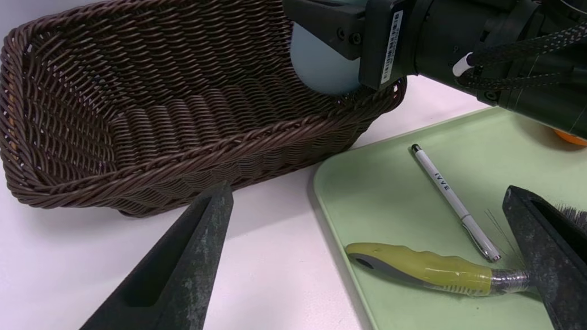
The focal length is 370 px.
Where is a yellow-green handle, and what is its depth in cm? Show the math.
Pixel: (451, 274)
Endpoints: (347, 253), (491, 281)
Apparent span = √((491 - 347)² + (281 - 253)²) = 147 px
Actual span ≈ 11.4 cm
Depth = focal length × actual span / apparent span = 370 × 11.4 / 147 = 28.7 cm
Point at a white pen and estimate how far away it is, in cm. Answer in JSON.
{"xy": [486, 248], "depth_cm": 31.8}
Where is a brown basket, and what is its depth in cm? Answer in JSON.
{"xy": [159, 105], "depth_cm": 39.3}
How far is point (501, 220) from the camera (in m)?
0.340
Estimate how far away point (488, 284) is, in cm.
28.1
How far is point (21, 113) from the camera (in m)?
0.266
